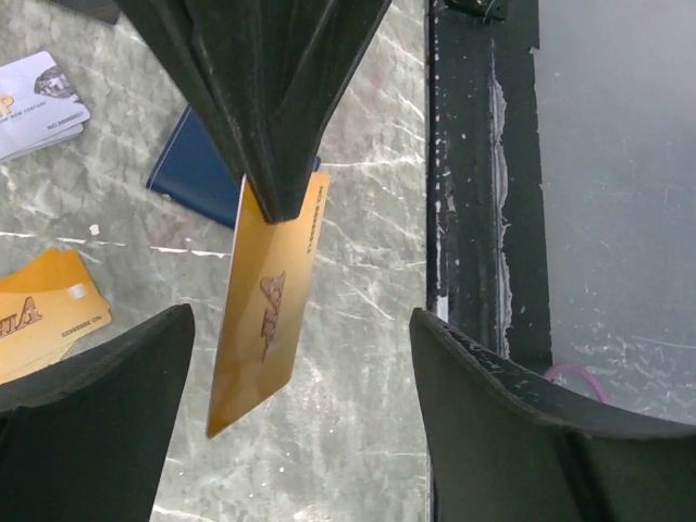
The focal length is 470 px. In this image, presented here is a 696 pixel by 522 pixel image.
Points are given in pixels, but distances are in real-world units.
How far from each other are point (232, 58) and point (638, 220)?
1.738 feet

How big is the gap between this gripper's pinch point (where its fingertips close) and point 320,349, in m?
0.210

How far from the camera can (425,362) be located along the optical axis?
131mm

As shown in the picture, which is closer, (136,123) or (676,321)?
(136,123)

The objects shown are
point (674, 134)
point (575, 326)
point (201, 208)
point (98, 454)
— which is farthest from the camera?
point (674, 134)

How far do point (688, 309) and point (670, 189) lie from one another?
0.132 meters

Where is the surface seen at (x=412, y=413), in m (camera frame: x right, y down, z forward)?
(0.051, 0.121, 0.374)

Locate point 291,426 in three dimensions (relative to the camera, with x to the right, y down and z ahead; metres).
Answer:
(-0.041, 0.119, 0.335)

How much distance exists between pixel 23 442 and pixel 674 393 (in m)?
0.579

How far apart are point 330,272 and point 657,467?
0.321 metres

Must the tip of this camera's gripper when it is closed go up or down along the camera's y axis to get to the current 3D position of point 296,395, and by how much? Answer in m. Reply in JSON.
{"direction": "down", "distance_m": 0.079}

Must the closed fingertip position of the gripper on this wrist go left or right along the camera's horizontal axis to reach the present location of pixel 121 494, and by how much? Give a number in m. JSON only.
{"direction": "left", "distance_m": 0.032}

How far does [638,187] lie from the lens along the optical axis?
1.704ft

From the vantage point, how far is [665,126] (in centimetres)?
55.5

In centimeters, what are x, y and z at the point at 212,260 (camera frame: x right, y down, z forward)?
(-9.7, 0.0, 33.1)

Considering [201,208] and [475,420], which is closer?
[475,420]

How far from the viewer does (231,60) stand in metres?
0.096

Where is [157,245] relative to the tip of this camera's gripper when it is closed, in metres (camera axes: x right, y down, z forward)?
(-0.117, -0.029, 0.169)

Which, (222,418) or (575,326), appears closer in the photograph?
(222,418)

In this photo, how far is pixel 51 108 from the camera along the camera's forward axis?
30.0 cm

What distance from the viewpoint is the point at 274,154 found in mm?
121

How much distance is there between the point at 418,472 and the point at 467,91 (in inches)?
13.29

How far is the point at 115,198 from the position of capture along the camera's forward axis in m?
0.312

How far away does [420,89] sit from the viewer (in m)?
0.429

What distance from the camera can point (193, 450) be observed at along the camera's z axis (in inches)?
12.03

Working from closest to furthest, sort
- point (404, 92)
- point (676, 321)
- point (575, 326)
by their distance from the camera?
point (404, 92) → point (575, 326) → point (676, 321)
